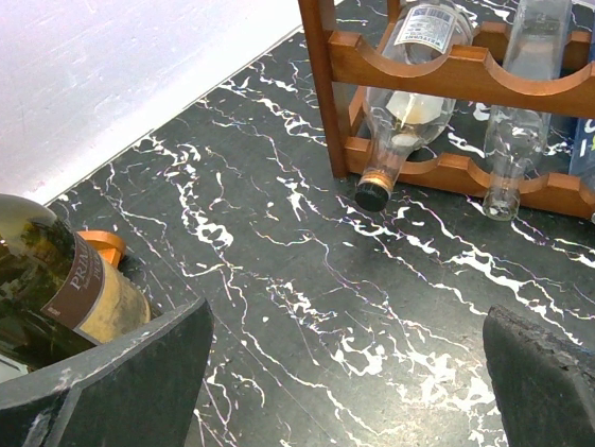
Which way do you shift the gripper sideways to widen the gap between it and the wine bottle at (14, 286)?
Answer: right
Would 7.7 cm of travel straight ahead put the fingertips short of the wine bottle at (14, 286)?
Answer: no
